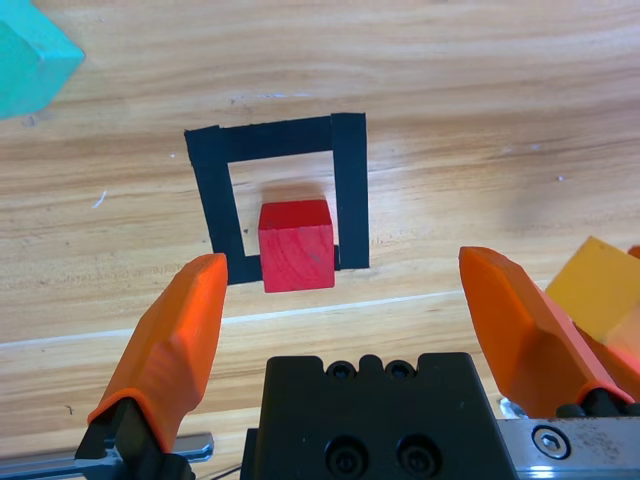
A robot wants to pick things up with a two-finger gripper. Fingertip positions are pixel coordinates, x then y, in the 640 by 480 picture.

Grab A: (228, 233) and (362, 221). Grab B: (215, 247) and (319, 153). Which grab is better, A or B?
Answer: A

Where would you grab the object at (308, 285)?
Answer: [[245, 239], [346, 233]]

